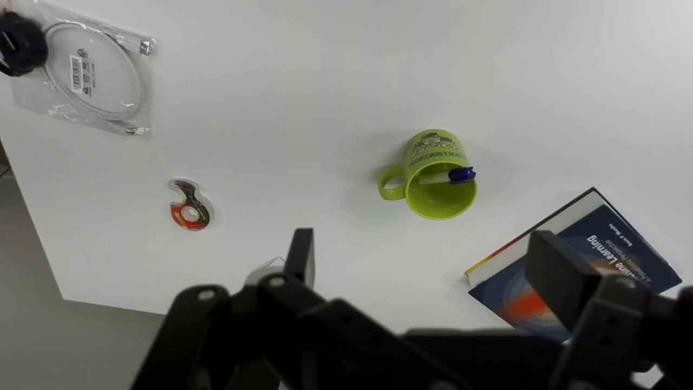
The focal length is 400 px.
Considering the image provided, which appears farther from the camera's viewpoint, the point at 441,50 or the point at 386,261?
the point at 386,261

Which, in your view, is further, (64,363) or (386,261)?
(64,363)

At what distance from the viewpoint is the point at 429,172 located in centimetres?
56.7

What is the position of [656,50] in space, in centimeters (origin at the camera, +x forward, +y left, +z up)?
(47.1, -36.4, 17.4)

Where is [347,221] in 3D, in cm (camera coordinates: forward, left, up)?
(64.6, 0.2, -4.1)

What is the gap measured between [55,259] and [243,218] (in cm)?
39.2

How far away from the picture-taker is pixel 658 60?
0.48 meters

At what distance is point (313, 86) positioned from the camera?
1.713 ft

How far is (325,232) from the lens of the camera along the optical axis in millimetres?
661

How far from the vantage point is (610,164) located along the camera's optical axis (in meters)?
0.56

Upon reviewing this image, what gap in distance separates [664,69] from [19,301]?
1.26m

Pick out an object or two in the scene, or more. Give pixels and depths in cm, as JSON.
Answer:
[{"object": "marker", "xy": [452, 176], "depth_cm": 47.2}]

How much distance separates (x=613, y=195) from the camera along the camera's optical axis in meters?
0.58

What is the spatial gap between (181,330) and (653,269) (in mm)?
694

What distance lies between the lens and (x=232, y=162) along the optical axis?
0.60 meters

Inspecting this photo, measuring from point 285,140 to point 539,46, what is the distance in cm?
34.7

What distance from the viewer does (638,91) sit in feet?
1.64
